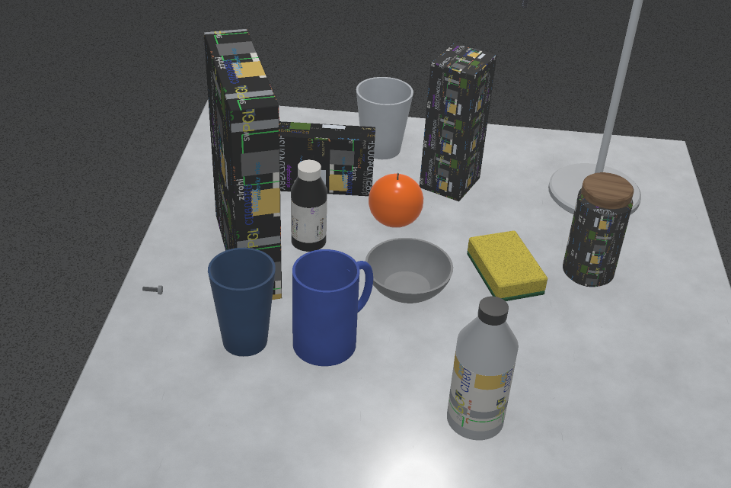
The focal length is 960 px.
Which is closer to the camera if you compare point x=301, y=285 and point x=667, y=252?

point x=301, y=285

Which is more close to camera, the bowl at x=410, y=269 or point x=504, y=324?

point x=504, y=324

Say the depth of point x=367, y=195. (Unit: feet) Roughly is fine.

5 feet

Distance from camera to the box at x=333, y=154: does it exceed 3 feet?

yes

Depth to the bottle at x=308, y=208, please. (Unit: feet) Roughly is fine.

4 feet

